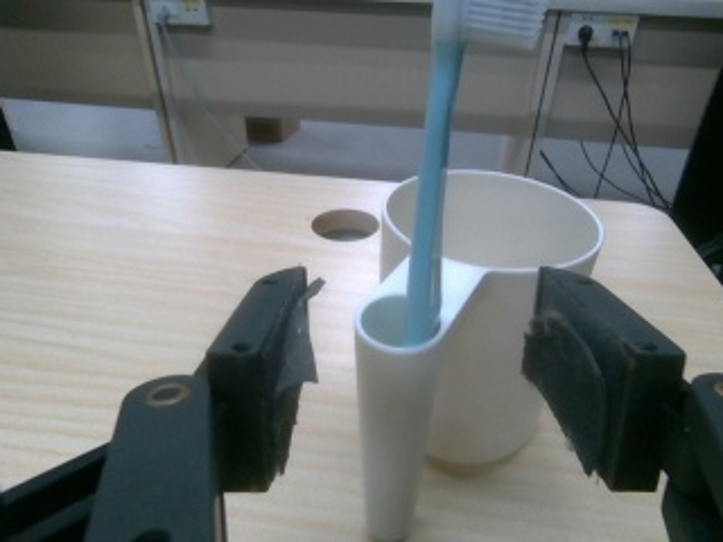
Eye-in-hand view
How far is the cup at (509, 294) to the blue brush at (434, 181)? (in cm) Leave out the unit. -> 4.7
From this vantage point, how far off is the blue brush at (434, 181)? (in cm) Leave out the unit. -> 11.3
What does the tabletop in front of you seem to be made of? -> It seems to be made of light-coloured wood or a wood-look laminate.
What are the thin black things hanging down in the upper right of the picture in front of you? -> They are electrical cables hanging from a wall outlet.
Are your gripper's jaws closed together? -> No, your gripper's jaws are open with a gap between them.
